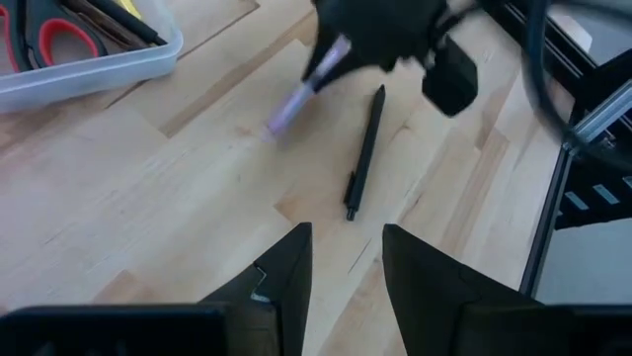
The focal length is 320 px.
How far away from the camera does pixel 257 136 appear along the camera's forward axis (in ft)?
0.851

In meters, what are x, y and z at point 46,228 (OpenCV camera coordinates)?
(-0.162, 0.028, 0.189)

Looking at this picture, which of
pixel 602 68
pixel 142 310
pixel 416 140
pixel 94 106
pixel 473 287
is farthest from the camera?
pixel 602 68

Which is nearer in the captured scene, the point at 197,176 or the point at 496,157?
the point at 197,176

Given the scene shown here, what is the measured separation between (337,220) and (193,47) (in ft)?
0.611

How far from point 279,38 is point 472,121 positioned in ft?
0.763

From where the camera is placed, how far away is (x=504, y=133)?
0.380m

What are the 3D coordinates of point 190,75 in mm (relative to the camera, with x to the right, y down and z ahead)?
(-103, -85, 256)

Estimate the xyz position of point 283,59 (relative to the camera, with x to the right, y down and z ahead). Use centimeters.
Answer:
(-3.2, -11.2, 29.5)

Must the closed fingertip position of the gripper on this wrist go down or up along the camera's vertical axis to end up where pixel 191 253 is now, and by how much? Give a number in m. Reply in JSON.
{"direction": "down", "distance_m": 0.029}

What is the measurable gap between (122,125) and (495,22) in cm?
50.1

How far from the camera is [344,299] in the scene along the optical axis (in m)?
0.242

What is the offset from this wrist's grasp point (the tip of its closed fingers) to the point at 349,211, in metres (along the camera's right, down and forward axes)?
(0.015, 0.006, 0.156)

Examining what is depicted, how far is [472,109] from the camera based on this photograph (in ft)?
1.223

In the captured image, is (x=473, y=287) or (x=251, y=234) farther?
(x=251, y=234)

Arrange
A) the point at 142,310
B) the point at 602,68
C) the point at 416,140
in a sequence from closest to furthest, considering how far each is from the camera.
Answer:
the point at 142,310 < the point at 416,140 < the point at 602,68

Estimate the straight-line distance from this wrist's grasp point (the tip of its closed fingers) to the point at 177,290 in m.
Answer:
0.147

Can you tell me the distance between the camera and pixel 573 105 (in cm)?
46.1

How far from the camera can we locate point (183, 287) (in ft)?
0.673

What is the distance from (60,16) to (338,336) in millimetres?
289

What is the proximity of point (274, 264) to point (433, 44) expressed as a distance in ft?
0.645

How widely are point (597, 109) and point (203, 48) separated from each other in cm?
47.9

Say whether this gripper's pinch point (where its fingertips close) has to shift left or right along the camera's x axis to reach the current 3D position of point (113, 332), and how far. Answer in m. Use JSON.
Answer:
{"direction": "left", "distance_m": 0.033}

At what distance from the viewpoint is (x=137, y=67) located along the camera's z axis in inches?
8.36

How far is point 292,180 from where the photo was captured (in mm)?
258

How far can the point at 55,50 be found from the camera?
0.679 ft
